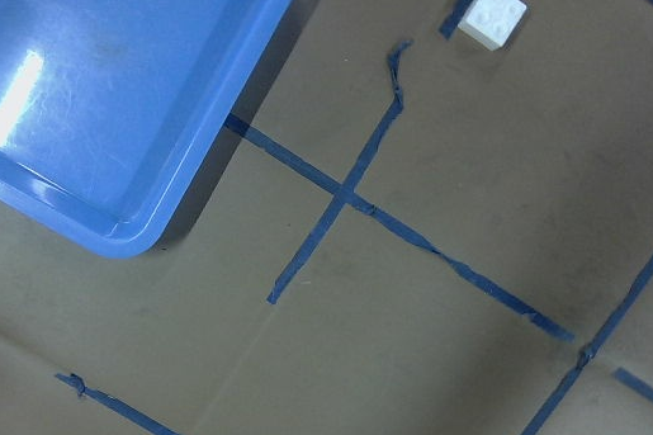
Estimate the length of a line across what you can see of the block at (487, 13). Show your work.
Actual size ~ 3.3 cm
Edge pixels: (472, 3), (512, 30)
Apparent size = sqrt((512 - 472)**2 + (30 - 3)**2) = 48 px
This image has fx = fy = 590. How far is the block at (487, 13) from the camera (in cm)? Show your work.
Depth = focal length * actual size / apparent size = 590 * 3.3 / 48 = 40.6 cm
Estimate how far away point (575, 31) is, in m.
0.427
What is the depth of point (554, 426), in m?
0.479
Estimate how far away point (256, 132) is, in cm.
43.5
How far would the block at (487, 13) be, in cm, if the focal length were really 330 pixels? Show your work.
Depth = focal length * actual size / apparent size = 330 * 3.3 / 48 = 22.7 cm
